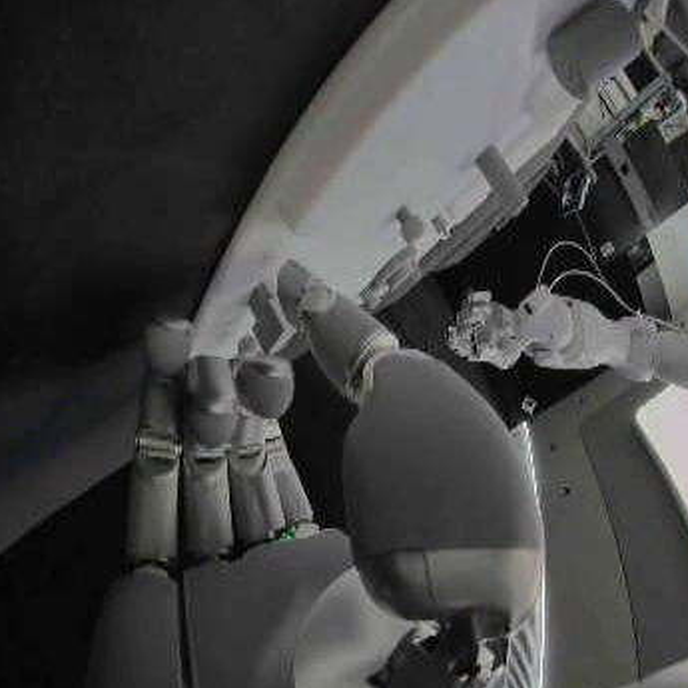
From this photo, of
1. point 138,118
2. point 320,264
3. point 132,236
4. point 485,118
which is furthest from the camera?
point 320,264

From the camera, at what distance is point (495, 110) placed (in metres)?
0.11

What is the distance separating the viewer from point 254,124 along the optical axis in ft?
0.22

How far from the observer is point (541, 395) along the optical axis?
8.020ft

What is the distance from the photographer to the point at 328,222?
0.10 meters

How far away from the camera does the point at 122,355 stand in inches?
3.64

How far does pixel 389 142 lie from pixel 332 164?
0.84 inches

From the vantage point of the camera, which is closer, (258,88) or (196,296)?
(258,88)

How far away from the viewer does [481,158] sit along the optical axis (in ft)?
0.47

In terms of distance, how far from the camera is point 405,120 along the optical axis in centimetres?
7.4

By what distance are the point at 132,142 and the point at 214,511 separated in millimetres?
95

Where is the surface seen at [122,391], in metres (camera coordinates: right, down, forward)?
(-0.116, 0.018, 0.110)

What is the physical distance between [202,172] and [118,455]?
7.96 inches

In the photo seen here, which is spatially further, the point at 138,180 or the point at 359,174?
the point at 359,174

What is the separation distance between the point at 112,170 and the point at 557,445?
3.10m

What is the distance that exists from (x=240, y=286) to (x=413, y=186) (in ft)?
0.30

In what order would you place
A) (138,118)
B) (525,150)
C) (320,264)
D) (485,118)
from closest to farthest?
1. (138,118)
2. (485,118)
3. (320,264)
4. (525,150)

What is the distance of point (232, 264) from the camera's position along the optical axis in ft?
0.33

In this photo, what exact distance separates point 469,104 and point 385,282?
21.3cm

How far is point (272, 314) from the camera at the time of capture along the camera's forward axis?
127 mm

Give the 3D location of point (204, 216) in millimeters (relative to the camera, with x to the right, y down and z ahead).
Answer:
(-46, -35, 79)

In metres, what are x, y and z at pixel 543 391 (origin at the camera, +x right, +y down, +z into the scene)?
(2.153, 0.355, 2.432)

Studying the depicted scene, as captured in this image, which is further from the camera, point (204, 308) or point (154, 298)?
point (204, 308)
